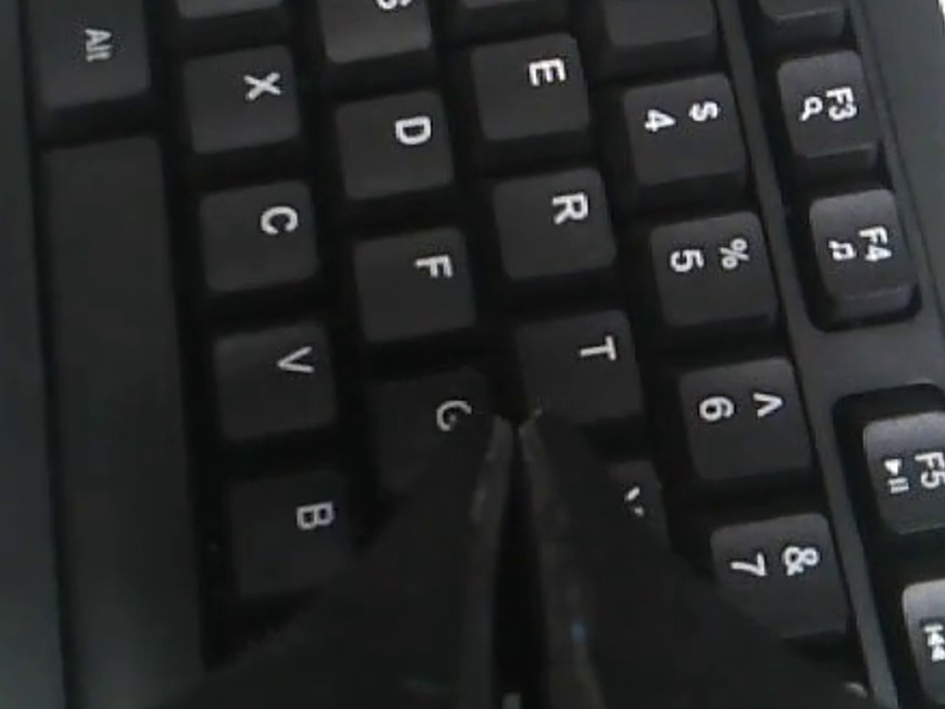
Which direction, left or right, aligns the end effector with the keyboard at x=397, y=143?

Left.

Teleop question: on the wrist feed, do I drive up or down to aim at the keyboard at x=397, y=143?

Up.

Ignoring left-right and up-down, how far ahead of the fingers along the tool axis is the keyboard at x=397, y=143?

~3.4 cm.

